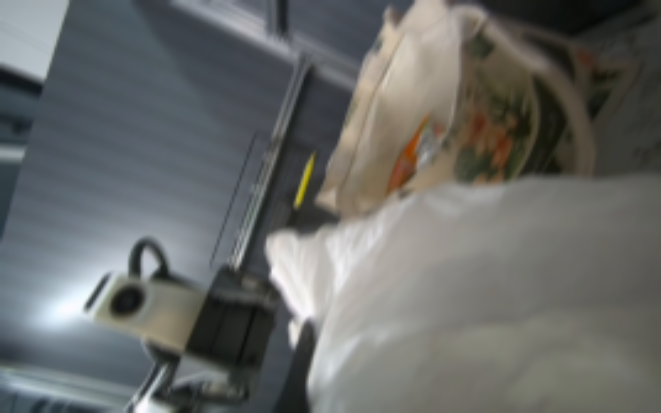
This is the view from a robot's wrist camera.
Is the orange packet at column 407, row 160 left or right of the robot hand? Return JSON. {"value": "right"}
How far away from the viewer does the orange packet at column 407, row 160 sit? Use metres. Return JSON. {"value_m": 0.374}
